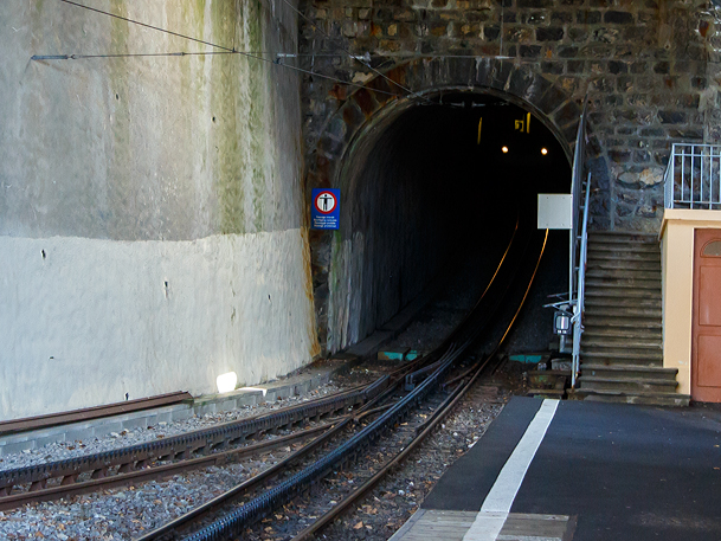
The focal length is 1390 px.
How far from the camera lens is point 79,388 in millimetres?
12343

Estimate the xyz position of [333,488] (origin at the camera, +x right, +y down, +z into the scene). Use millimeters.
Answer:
(-201, 1603, 10453)

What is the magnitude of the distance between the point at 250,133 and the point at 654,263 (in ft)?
19.2

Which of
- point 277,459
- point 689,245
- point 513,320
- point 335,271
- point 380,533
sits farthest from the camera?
point 513,320

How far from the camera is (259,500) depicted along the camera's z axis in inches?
355

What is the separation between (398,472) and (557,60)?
984 cm

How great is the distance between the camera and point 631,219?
65.1ft

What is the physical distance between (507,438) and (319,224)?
8505 mm

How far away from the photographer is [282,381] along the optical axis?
1735cm

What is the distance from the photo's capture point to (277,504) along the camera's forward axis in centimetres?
926

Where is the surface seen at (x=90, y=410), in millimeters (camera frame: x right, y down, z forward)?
(-2362, 1215, 12317)

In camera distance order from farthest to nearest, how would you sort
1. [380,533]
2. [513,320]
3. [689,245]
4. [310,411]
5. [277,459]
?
[513,320] → [689,245] → [310,411] → [277,459] → [380,533]

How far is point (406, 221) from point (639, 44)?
24.4ft

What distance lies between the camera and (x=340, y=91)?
2011cm

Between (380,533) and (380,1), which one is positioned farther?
(380,1)

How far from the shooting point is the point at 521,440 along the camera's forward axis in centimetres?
1184

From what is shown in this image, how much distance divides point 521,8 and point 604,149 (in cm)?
232

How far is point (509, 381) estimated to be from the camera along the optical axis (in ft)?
62.1

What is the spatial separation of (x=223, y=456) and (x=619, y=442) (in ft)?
11.4

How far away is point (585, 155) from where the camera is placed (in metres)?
19.5

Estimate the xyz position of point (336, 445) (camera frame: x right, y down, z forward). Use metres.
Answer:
(-0.20, 1.50, 12.16)

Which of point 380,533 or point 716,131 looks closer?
point 380,533

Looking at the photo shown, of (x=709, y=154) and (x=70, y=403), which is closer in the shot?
(x=70, y=403)
